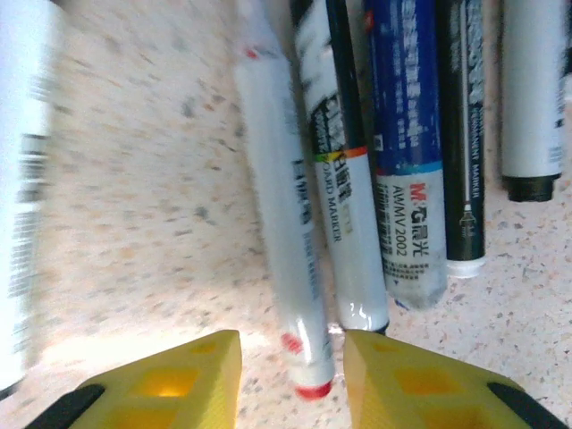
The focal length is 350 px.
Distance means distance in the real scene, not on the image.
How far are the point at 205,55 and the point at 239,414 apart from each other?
12.3cm

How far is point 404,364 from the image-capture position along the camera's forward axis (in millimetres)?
70

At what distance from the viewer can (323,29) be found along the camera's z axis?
92mm

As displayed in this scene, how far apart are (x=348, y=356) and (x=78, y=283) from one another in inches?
3.37

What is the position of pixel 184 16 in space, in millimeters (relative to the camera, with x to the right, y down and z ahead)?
(-29, -57, 98)

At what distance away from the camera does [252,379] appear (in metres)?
0.126

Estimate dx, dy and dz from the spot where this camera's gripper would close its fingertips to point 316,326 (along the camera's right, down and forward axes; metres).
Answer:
(0.008, -0.001, 0.015)

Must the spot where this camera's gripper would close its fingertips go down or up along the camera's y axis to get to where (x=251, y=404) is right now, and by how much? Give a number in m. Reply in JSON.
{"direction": "down", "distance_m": 0.034}

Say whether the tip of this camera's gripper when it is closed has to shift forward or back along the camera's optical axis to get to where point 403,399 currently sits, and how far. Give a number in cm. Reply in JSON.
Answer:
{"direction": "back", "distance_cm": 3.5}

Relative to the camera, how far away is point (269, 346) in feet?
0.408

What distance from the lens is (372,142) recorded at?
0.364ft

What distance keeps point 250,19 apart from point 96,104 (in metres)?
0.051

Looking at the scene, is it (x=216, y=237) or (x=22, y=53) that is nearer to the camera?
(x=22, y=53)

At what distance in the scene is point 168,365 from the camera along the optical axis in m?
0.071

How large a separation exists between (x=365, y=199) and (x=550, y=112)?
6.2 cm

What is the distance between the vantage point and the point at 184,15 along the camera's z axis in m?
0.098

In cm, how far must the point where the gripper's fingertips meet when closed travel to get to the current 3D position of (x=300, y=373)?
2.4

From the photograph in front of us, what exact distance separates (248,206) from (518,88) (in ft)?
0.293

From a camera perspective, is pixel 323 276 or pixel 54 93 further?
pixel 323 276

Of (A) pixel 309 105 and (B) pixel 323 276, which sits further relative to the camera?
(B) pixel 323 276

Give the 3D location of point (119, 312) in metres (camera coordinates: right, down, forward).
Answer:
(-0.055, 0.031, 0.114)

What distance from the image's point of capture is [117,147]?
0.338ft

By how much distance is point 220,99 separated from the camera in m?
0.104

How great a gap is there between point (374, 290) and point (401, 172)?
3.7cm

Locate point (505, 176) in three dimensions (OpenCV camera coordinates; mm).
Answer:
(72, -14, 115)
